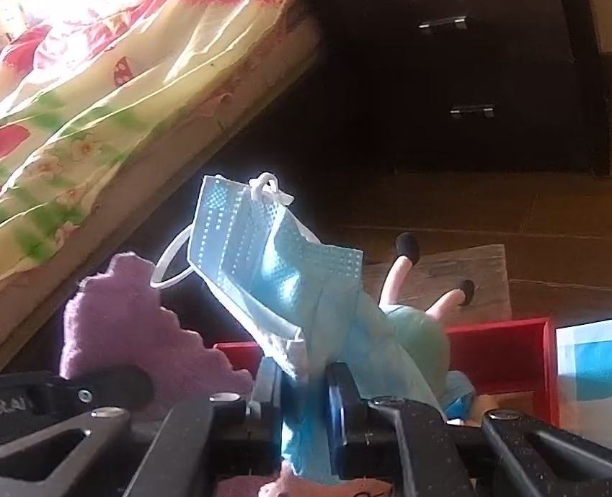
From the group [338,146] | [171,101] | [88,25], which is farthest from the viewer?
[88,25]

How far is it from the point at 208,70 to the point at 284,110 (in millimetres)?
199

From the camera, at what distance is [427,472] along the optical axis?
69 mm

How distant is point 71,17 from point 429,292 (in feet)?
4.498

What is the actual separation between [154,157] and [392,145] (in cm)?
59.7

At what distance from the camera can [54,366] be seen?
2.098 ft

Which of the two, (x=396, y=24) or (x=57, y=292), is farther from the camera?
(x=396, y=24)

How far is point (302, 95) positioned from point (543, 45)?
47.2 centimetres

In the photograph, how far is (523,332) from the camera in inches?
13.97

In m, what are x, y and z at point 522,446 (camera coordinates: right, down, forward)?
(0.035, 0.031, 0.077)

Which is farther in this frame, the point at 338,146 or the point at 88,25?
the point at 88,25

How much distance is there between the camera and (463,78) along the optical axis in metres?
0.967

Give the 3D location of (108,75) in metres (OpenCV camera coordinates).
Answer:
(-0.375, -0.330, 0.938)

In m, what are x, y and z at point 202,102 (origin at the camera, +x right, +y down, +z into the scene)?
(-0.162, -0.230, 0.816)

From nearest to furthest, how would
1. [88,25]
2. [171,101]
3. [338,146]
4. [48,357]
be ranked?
[48,357] → [171,101] → [338,146] → [88,25]

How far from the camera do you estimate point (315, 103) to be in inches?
41.63

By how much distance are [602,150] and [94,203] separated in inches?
35.05

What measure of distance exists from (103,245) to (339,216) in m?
0.603

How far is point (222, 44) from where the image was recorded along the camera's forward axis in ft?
2.891

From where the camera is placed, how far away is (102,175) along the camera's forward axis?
679 mm

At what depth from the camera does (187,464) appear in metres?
0.071

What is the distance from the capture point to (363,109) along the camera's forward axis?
3.757 ft
